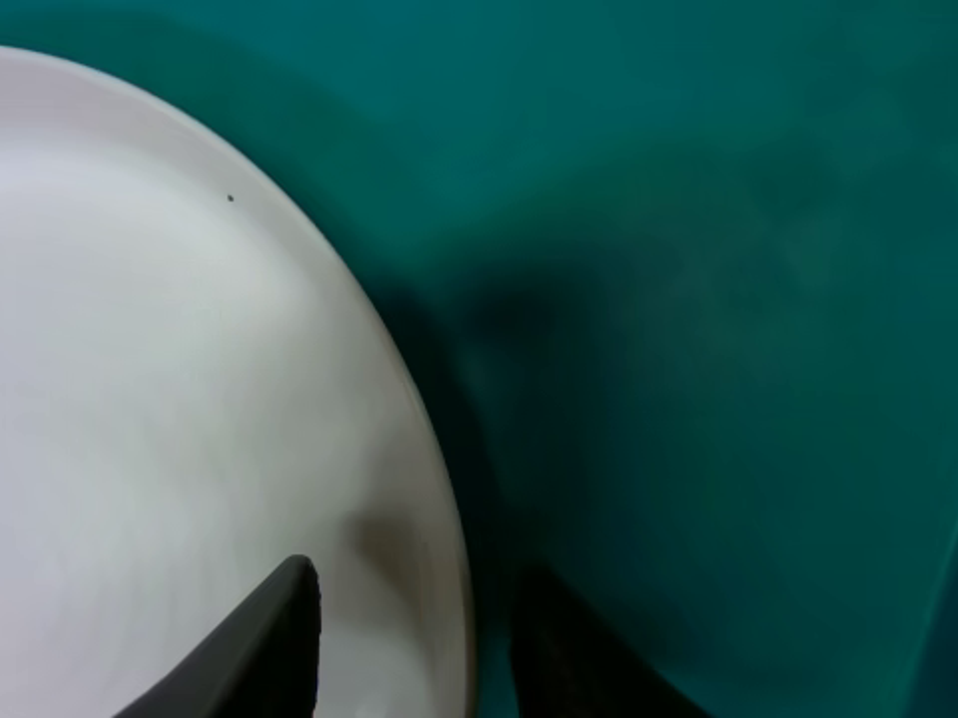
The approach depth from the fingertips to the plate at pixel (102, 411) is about 3.4 centimetres.
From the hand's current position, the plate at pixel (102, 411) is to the left.
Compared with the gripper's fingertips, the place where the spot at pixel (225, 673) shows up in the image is lower.
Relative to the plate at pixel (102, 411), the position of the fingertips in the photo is lower.
